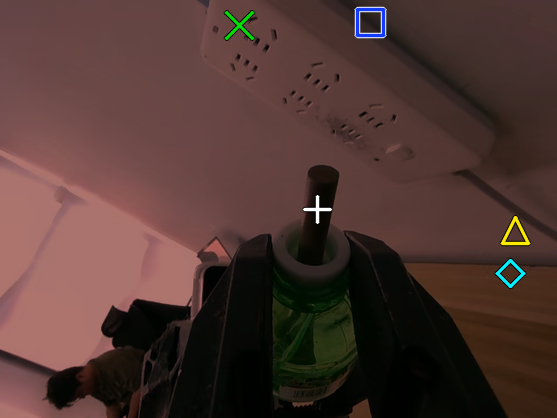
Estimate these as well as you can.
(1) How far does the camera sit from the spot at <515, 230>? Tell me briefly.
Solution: 306 mm from the camera.
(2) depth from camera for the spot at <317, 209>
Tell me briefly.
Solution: 81 mm or so.
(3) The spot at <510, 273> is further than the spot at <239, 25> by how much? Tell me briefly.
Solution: Estimated 137 mm.
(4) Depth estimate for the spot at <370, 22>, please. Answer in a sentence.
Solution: It's 183 mm away.
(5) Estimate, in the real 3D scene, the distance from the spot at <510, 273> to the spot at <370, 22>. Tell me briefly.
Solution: About 286 mm, straight-line.
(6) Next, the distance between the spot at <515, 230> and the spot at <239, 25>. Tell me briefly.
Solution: Estimated: 292 mm.
